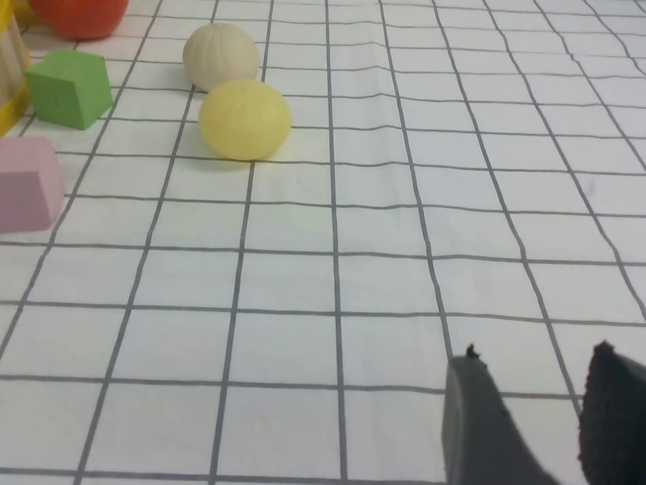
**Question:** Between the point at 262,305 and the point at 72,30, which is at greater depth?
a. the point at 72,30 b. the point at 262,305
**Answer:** a.

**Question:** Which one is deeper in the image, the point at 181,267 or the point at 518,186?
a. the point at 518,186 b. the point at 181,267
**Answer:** a.

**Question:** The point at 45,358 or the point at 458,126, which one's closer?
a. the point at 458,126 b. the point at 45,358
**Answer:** b.

